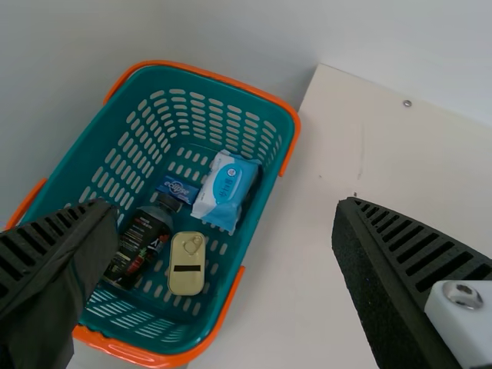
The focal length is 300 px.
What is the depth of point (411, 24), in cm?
42.7
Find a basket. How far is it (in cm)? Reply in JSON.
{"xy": [170, 114], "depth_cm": 54.5}
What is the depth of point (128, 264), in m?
0.460
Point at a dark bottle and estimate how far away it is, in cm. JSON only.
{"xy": [144, 237], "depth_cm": 47.5}
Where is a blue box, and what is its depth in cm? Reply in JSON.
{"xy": [173, 186], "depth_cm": 56.2}
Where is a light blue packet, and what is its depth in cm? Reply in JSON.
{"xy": [231, 177], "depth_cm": 54.2}
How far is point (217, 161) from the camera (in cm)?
56.2
